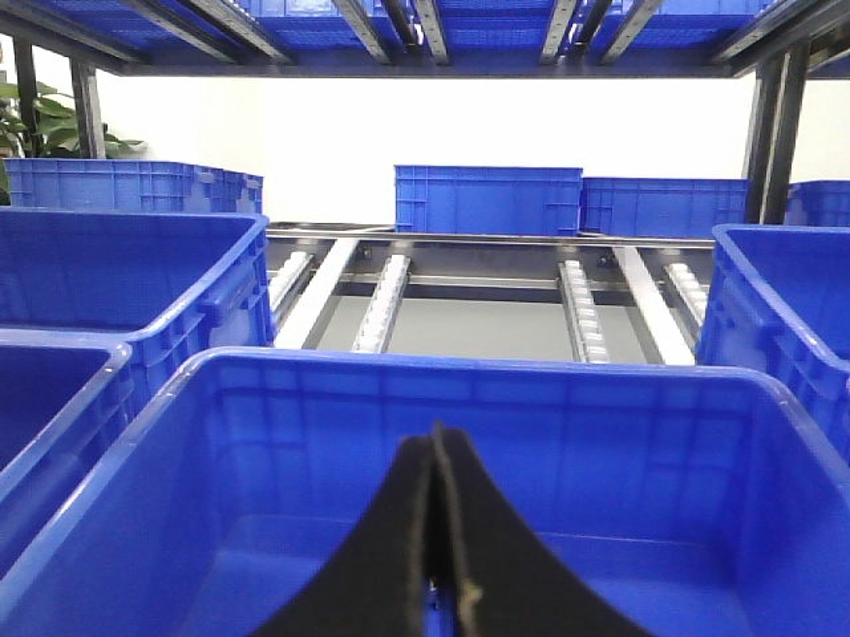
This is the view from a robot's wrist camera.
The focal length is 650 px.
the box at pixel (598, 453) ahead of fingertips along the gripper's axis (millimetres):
319
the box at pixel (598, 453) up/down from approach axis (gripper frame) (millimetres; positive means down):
206
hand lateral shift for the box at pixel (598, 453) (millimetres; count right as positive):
130
